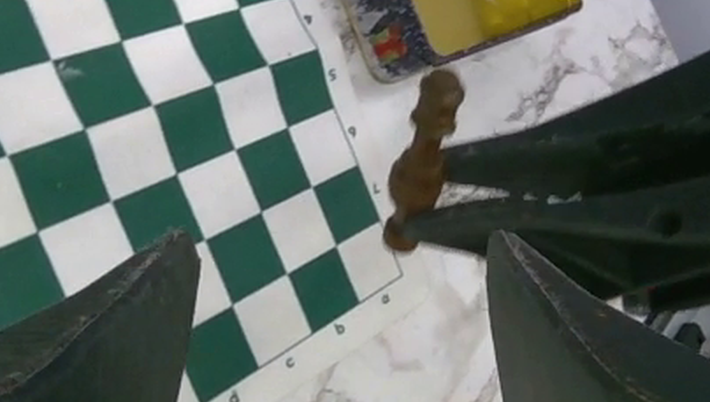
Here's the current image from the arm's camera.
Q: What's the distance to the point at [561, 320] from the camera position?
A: 97 mm.
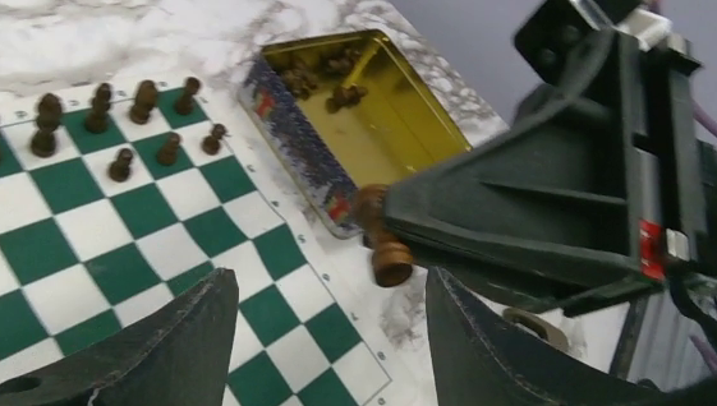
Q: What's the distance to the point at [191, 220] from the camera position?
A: 407 mm.
